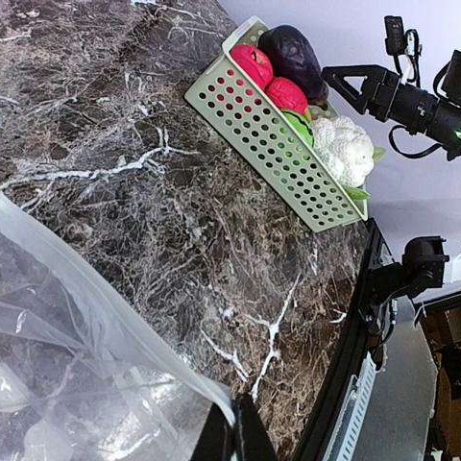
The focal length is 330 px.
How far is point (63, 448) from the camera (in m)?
0.152
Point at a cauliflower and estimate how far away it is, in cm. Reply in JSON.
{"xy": [344, 146], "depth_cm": 40.7}
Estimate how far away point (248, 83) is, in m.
0.325
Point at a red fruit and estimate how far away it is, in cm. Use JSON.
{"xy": [284, 91], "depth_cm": 40.9}
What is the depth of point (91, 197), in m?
0.241
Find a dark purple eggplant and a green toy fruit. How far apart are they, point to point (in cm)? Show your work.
Dark purple eggplant: pixel (288, 50), depth: about 40.2 cm
Green toy fruit: pixel (299, 122), depth: about 37.9 cm
Offset across the image: about 11.7 cm
Depth offset = 40.2 - 37.9 = 2.3 cm
Distance = sqrt(offset across the image^2 + depth offset^2) = sqrt(11.7^2 + 2.3^2) = 11.9 cm
